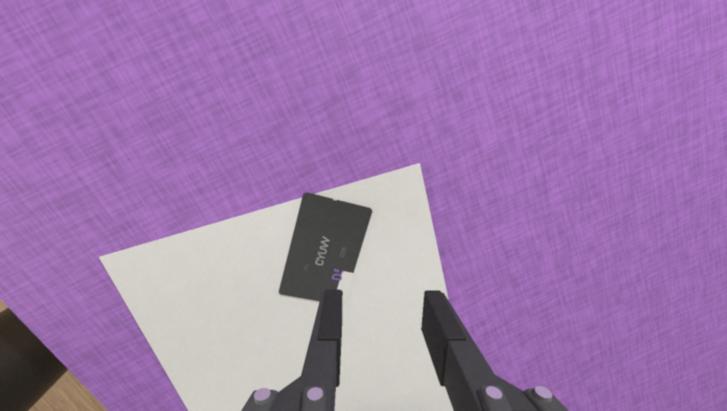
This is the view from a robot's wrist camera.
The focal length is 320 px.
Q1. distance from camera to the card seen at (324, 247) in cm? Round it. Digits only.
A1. 24

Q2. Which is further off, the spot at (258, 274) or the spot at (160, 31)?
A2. spot at (258, 274)

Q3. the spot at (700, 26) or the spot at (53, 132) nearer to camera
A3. spot at (53, 132)

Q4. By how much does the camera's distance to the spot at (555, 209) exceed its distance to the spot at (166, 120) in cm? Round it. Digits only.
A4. 6

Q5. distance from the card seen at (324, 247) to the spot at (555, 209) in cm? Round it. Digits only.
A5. 20

